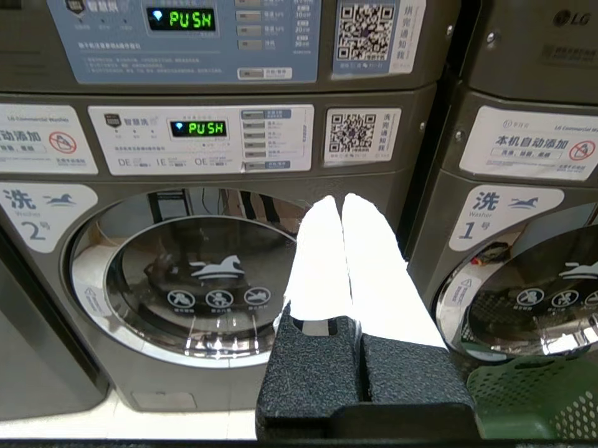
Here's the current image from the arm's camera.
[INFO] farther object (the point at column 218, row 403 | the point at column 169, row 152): the point at column 218, row 403
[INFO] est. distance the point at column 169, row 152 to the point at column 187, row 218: 136 millimetres
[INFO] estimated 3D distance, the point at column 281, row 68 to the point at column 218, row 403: 955 millimetres
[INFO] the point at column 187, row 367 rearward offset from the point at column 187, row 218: 310 millimetres
